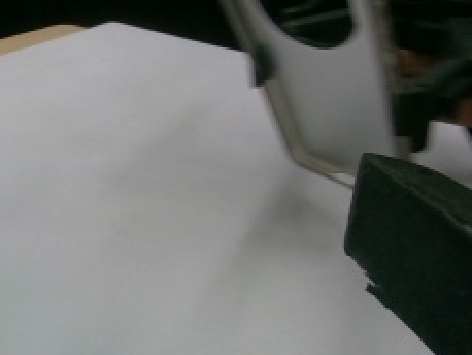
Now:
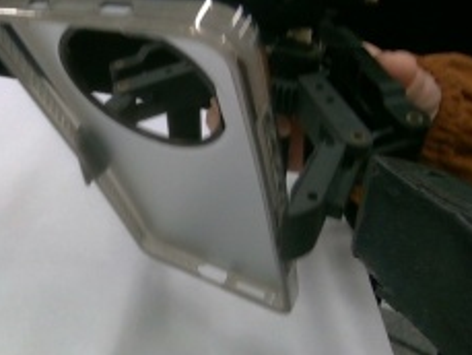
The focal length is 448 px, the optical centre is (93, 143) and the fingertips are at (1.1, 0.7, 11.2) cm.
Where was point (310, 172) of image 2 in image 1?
[427, 74]
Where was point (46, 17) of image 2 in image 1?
out of view
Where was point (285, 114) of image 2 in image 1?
[432, 54]
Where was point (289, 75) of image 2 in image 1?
[438, 18]
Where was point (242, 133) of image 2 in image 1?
[365, 26]
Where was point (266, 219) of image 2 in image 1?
[383, 103]
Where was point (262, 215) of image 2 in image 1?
[379, 100]
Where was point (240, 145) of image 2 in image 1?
[364, 37]
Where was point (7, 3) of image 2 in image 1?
out of view
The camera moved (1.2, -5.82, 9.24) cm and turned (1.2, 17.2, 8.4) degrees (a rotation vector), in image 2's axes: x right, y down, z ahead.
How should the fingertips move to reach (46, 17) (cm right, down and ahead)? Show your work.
Same point in image 1: out of view, so can't triangulate
Depth by eye ≈ 11.3 cm
Right of the camera = (x − centre x) × depth ÷ focal length = (46 − 93) × 11.3 ÷ 448 = -1.2 cm
Down from the camera = (y − centre y) × depth ÷ focal length = (17 − 143) × 11.3 ÷ 448 = -3.2 cm
Offset = (right, down, depth) − fingertips = (-1.2, -3.2, 11.3) − (1.1, 0.7, 11.2) = (-2.3, -3.9, 0.1) cm
Between the fingers? no
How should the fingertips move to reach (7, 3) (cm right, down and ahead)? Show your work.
Same point in image 1: out of view, so can't triangulate
Depth by eye ≈ 12.1 cm
Right of the camera = (x − centre x) × depth ÷ focal length = (7 − 93) × 12.1 ÷ 448 = -2.3 cm
Down from the camera = (y − centre y) × depth ÷ focal length = (3 − 143) × 12.1 ÷ 448 = -3.8 cm
Offset = (right, down, depth) − fingertips = (-2.3, -3.8, 12.1) − (1.1, 0.7, 11.2) = (-3.4, -4.5, 0.9) cm
Between the fingers? no
